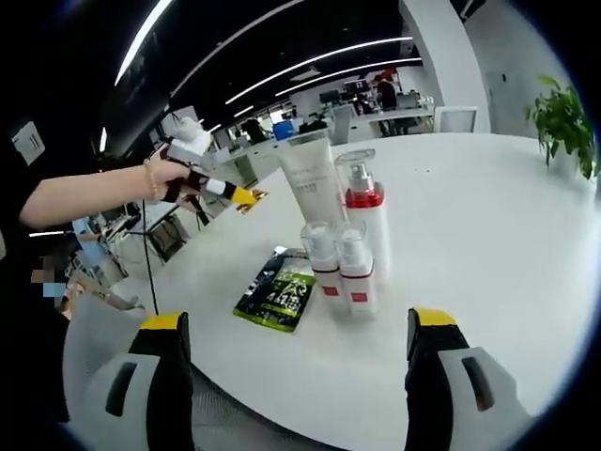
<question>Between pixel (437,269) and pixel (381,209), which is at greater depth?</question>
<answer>Pixel (437,269)</answer>
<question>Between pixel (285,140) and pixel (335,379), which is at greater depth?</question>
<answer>Pixel (285,140)</answer>
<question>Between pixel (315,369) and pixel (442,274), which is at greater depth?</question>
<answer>Pixel (442,274)</answer>
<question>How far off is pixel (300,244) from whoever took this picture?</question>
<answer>38.5 cm</answer>
